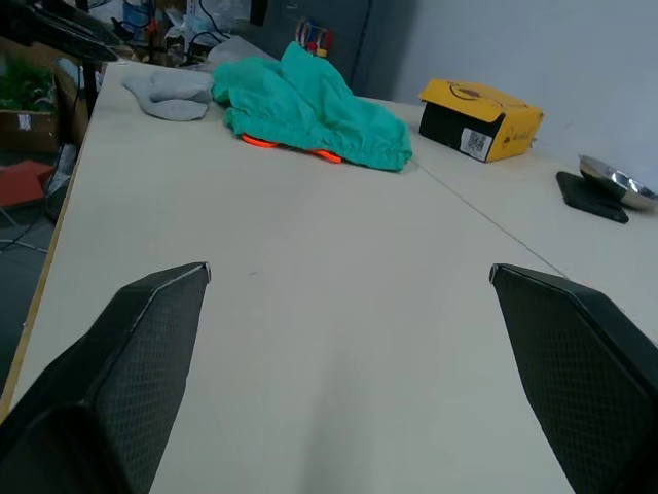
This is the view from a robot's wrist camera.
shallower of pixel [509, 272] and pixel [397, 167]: pixel [509, 272]
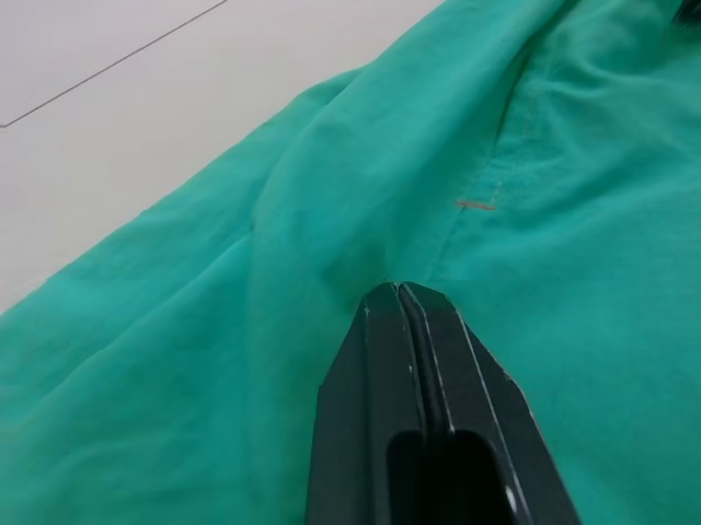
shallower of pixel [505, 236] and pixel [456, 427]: pixel [456, 427]
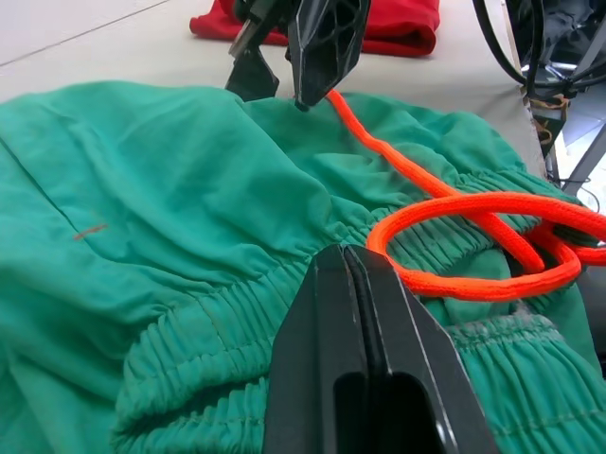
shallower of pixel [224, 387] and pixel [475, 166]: pixel [224, 387]
